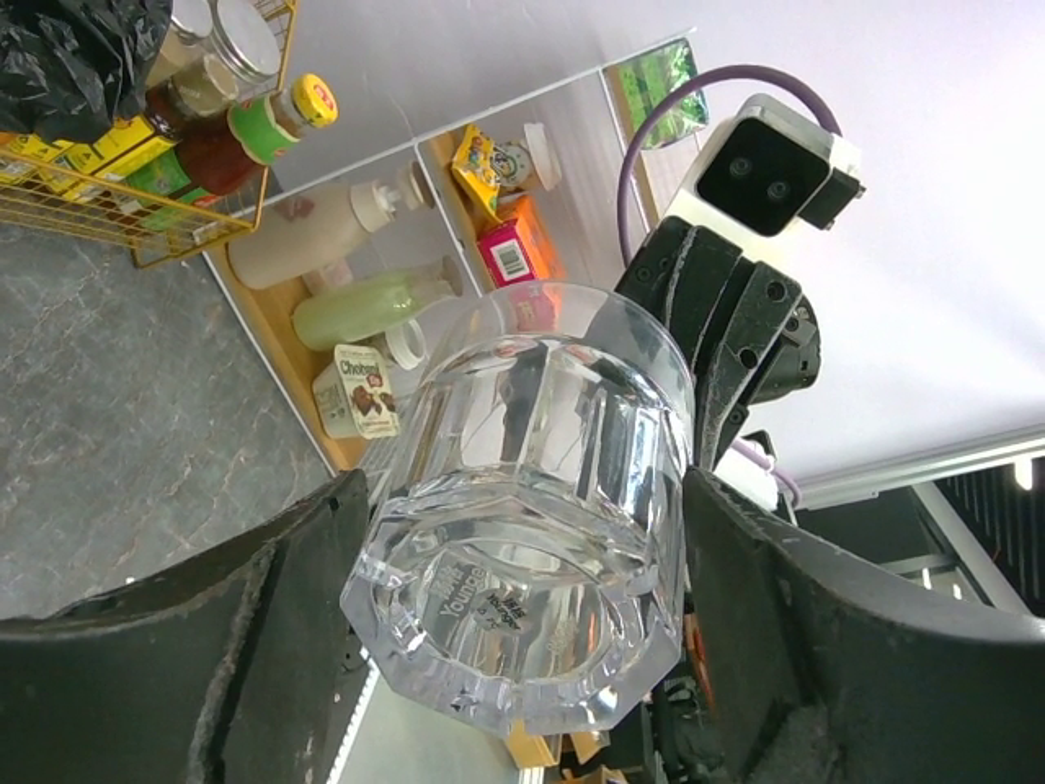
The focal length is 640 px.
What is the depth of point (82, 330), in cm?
46.5
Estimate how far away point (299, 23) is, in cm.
73.4
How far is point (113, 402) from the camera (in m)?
0.473
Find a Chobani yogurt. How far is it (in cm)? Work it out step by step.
Pixel: (350, 391)
Opposite edges: (340, 344), (364, 438)
Apparent size = sqrt((364 - 340)^2 + (438 - 344)^2) = 97 px
Real size ≈ 10.5 cm
Distance = focal length * real size / apparent size = 640 * 10.5 / 97 = 69.3 cm
